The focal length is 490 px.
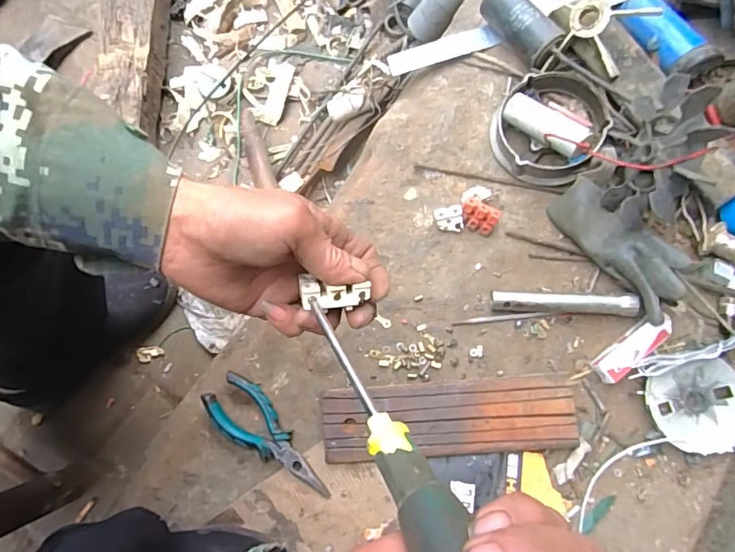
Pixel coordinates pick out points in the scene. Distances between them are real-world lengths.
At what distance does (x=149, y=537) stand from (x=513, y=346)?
39.7 cm

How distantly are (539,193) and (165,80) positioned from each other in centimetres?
62.6

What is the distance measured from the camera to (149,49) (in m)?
0.757

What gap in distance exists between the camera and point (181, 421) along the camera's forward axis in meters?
0.550

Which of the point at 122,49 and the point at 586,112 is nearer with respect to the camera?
the point at 586,112

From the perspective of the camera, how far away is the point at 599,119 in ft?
1.877

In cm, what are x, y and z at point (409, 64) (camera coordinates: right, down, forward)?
(5.4, -27.4, 63.7)

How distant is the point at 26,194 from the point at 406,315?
387 mm

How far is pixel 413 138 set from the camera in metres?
0.614

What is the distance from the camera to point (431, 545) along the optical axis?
0.184 meters

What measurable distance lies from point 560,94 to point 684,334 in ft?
1.025

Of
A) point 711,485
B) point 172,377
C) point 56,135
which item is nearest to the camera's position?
point 56,135

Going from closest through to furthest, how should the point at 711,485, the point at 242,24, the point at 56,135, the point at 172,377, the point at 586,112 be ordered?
the point at 56,135 < the point at 711,485 < the point at 586,112 < the point at 172,377 < the point at 242,24

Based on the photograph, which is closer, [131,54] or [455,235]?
[455,235]

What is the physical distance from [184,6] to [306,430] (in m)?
0.740

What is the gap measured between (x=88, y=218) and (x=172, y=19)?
728mm

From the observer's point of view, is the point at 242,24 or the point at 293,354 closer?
the point at 293,354

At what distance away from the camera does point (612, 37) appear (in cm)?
60.1

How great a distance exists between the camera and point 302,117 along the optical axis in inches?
31.33

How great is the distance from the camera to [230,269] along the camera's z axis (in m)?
0.295

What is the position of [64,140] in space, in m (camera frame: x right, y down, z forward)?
(-0.161, -0.072, 0.261)

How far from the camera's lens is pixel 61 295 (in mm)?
434

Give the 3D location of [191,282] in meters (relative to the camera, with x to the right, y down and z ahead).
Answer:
(-0.104, 0.004, 0.292)
